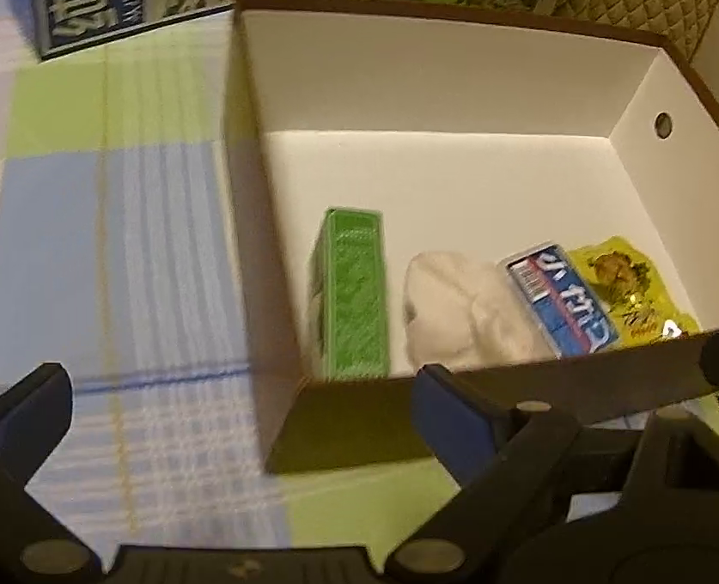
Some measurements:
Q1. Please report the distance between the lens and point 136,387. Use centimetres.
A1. 32.1 cm, roughly.

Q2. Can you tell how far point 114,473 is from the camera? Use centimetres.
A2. I'd estimate 29.4 cm.

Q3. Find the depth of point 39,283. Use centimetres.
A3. 33.6 cm from the camera.

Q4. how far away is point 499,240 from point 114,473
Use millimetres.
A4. approx 289 mm

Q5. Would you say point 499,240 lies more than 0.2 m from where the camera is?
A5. yes

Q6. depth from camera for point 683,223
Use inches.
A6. Somewhere near 17.9 in.

